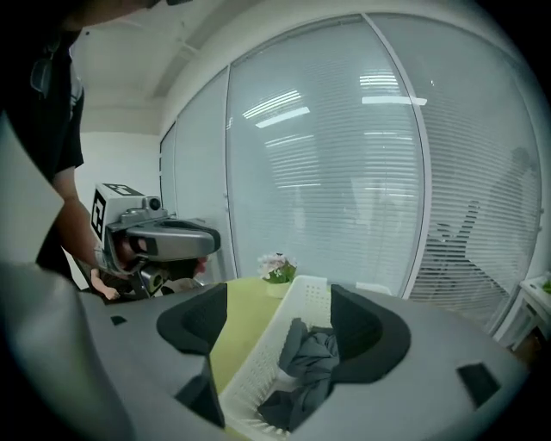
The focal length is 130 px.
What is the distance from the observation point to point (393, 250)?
42.8 centimetres

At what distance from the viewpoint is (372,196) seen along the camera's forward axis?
0.449 metres

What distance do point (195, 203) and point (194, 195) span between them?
3.37 inches

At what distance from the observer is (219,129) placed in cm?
80.5

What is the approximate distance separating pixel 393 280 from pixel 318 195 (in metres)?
0.524

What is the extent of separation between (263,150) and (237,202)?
1.239 ft

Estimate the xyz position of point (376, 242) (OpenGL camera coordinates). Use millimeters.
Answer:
(419, -97, -468)

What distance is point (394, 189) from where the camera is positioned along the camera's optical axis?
0.393m

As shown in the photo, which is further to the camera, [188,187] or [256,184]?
[188,187]

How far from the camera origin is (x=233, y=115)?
0.735 metres

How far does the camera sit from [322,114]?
0.471 metres

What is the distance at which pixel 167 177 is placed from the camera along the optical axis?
143.2 centimetres

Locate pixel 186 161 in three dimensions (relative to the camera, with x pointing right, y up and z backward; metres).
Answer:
(-0.922, 0.589, -1.093)

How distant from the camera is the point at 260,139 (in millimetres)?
670

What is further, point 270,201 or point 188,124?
point 188,124

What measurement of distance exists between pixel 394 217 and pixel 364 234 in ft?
0.468

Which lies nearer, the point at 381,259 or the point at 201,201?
the point at 381,259
